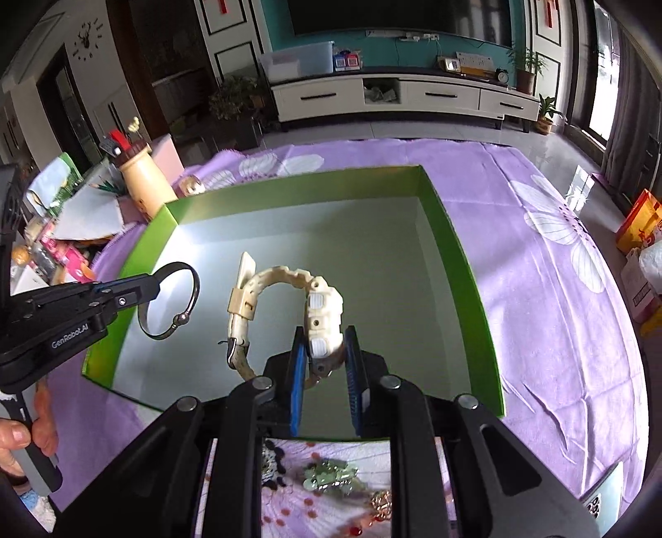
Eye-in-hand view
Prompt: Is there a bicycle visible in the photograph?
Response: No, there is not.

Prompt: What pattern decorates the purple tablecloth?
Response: The purple tablecloth is decorated with large white flowers.

Prompt: Given the surface at [510, 95] and the cream watch @ [320, 314], return the one closer to the camera.
Response: cream watch @ [320, 314]

Prompt: The surface at [500, 226] or the surface at [459, 323]: which one is farther away from the camera?
Response: surface at [500, 226]

Prompt: Which lies at the greater depth: the surface at [346, 436] or the surface at [312, 63]?
Response: surface at [312, 63]

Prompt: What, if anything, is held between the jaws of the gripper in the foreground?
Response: A cream wristwatch

